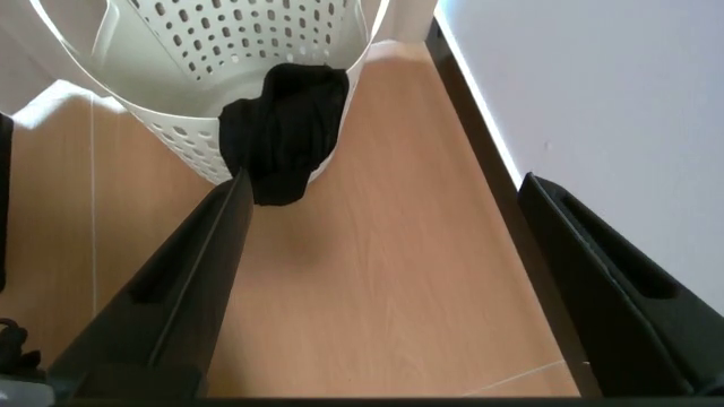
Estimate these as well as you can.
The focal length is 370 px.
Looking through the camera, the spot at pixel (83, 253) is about 696 mm away.
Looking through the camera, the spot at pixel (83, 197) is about 739 mm away.
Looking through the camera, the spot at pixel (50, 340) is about 636 mm away.
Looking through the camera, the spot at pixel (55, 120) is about 803 mm away.
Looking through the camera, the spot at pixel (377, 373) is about 651 mm away.
